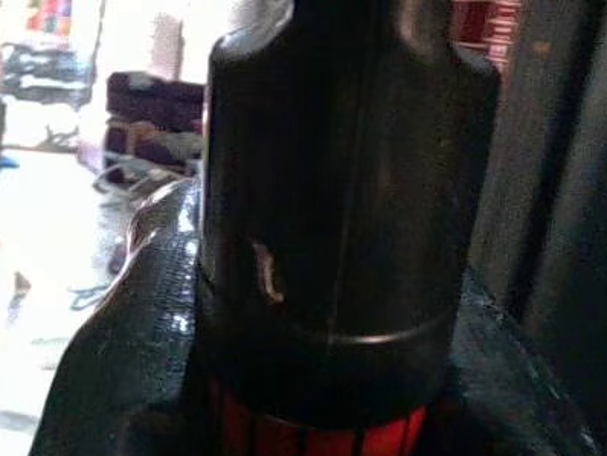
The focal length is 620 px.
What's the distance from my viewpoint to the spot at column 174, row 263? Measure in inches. About 2.7 inches
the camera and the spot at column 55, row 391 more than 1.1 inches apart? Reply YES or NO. YES
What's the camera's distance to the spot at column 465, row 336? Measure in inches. About 2.5 inches
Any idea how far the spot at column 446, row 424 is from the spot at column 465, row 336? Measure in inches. About 0.4 inches
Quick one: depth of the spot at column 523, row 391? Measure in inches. About 2.3 inches
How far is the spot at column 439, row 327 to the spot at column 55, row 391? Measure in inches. About 1.5 inches
